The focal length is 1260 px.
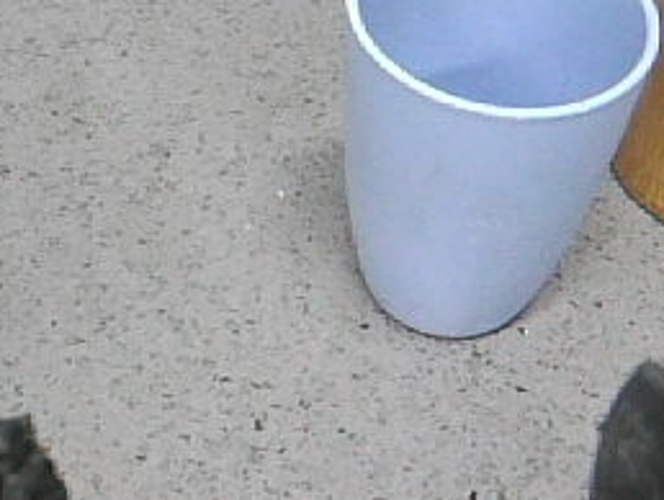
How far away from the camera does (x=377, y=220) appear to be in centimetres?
34.3

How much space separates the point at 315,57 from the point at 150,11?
65mm

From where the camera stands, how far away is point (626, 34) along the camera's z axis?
326mm

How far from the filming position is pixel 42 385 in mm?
359

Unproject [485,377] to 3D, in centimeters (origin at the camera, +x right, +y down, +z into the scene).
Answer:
(4.5, 3.7, 36.9)

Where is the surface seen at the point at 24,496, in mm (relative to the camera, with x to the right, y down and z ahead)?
(-24, 19, 100)

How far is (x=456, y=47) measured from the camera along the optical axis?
1.194ft

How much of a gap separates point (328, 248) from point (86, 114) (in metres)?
0.100

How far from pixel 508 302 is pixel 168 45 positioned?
0.171 meters

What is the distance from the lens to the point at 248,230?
402mm

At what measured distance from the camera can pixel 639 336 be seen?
383mm

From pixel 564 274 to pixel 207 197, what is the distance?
0.386 feet

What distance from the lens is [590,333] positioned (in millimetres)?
382

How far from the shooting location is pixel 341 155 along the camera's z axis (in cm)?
42.6

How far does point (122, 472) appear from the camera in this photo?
0.342 metres

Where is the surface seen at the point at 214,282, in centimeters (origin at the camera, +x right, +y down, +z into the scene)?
(-3.6, 1.0, 38.7)

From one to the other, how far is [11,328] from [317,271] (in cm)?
9.3
